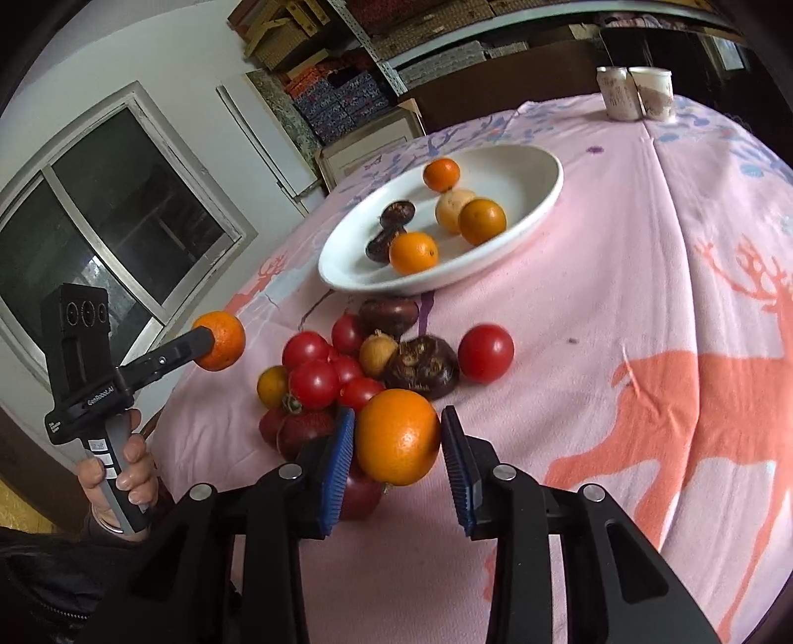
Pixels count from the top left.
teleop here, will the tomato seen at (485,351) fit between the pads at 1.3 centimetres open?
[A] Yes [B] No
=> [B] No
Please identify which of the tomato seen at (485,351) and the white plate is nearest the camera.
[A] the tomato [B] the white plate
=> [A] the tomato
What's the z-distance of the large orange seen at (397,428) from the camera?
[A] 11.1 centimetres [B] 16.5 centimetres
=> [A] 11.1 centimetres
